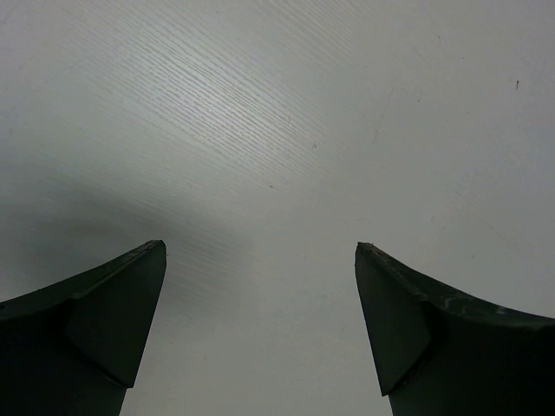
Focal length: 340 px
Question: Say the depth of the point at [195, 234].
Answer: 10.7 inches

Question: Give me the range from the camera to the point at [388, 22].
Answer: 11.6 inches

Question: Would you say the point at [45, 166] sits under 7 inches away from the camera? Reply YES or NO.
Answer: NO

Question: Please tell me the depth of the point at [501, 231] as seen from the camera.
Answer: 16.2 inches

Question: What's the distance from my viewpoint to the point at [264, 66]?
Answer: 10.4 inches

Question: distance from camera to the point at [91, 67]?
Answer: 8.7 inches

